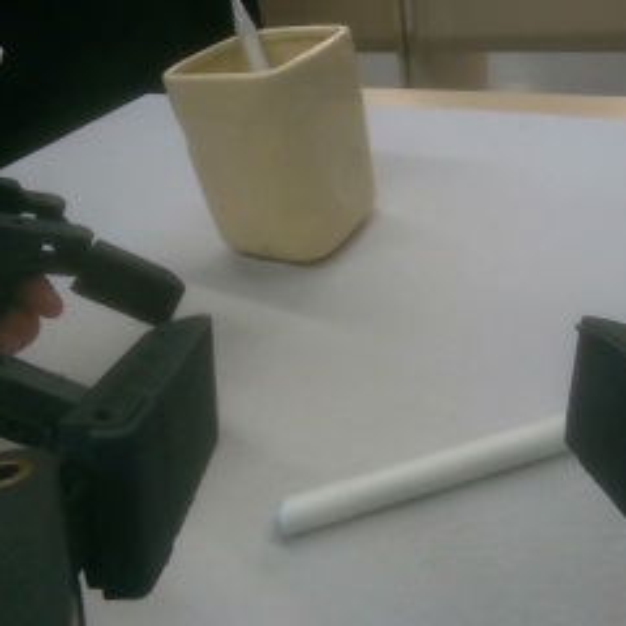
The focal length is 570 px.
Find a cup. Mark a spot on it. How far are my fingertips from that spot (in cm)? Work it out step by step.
Where the fingertips would meet: at (385, 356), depth ~ 11.2 cm
Cup: at (277, 144), depth ~ 27.9 cm
Ahead = object depth - fingertip depth = 27.9 - 11.2 = 16.7 cm
Right of the fingertips ~ -3.9 cm
Down from the fingertips ~ -9.2 cm
Distance = sqrt(ahead**2 + right**2 + down**2) = sqrt(16.7**2 + (-3.9)**2 + (-9.2)**2) = 19.5 cm
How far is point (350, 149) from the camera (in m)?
0.313
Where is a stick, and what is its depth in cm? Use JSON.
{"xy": [429, 476], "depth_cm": 20.0}
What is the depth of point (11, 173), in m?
0.538
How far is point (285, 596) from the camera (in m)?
0.184
